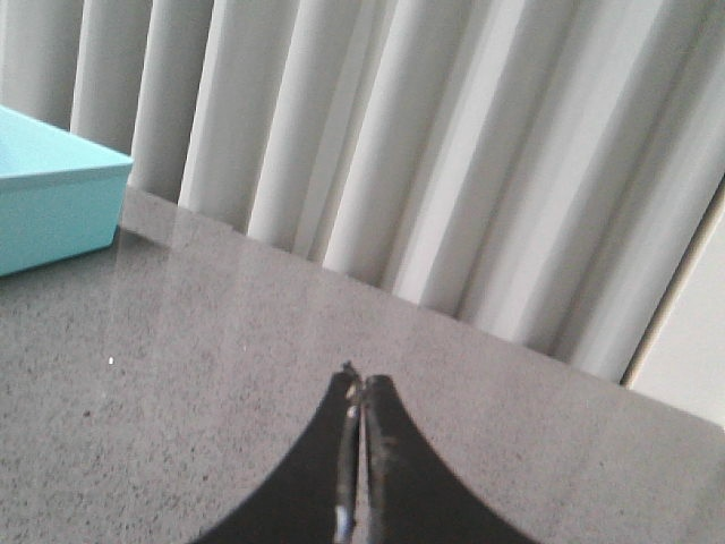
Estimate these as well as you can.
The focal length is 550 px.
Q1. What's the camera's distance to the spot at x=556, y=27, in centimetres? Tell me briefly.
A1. 63.0 centimetres from the camera.

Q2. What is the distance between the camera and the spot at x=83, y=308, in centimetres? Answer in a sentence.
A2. I'd estimate 50.5 centimetres.

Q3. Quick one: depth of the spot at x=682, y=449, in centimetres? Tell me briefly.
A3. Roughly 57.5 centimetres from the viewpoint.

